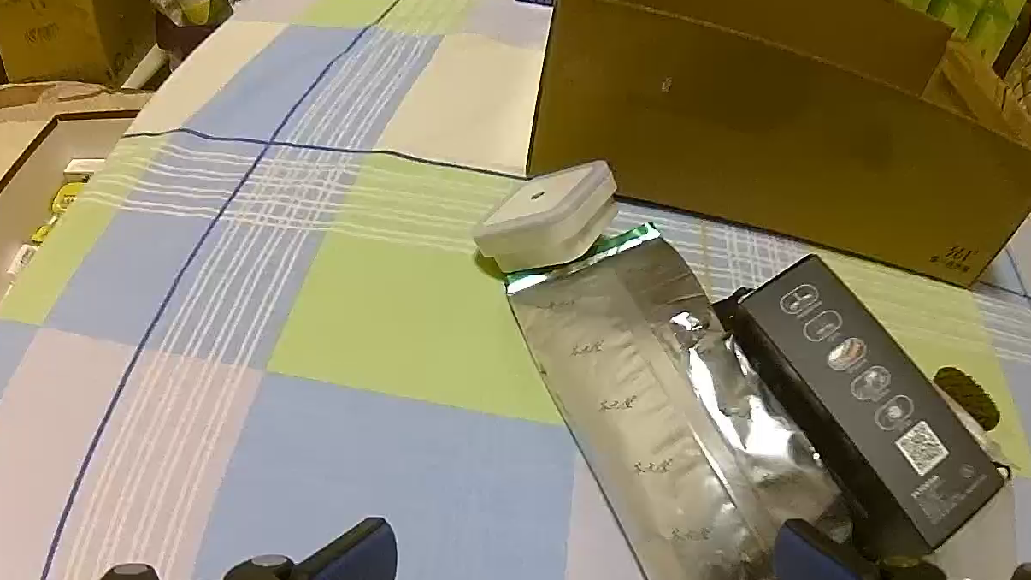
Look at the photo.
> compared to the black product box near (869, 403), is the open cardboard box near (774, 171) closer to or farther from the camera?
farther
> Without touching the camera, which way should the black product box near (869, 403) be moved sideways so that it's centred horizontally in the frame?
left
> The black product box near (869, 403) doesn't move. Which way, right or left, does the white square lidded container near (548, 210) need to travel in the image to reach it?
right
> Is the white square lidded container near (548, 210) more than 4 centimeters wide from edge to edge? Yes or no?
yes
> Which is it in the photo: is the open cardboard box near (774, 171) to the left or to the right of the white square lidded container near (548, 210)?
right
